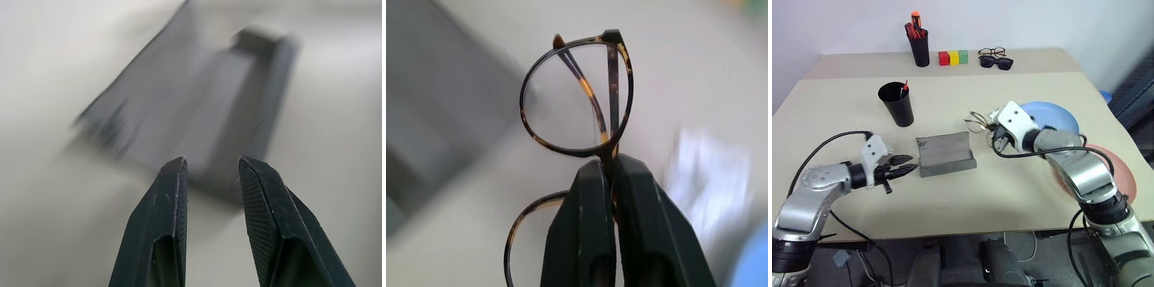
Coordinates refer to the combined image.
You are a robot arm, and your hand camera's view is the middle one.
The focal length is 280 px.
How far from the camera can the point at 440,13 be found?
0.206 m

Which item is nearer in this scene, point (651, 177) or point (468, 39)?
point (651, 177)

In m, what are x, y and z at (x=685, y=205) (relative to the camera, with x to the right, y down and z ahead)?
(0.077, 0.044, 0.197)

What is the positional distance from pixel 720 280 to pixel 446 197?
179 mm

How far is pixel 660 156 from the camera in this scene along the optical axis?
20.9cm

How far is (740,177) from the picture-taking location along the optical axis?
22.8 centimetres

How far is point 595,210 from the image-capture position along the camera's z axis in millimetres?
65

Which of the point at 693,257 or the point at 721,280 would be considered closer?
the point at 693,257

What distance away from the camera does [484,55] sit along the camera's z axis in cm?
19.8

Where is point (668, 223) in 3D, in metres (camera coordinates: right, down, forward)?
(0.021, 0.018, 0.063)

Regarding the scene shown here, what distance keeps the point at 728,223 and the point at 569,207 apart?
0.592 feet

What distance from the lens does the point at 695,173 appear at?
21.2 cm

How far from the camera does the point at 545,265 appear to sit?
60 millimetres

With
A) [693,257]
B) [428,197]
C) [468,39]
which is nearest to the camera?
[693,257]

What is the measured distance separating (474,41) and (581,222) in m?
0.183

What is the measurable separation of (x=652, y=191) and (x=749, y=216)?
0.617 ft

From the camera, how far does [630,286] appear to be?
0.067 meters

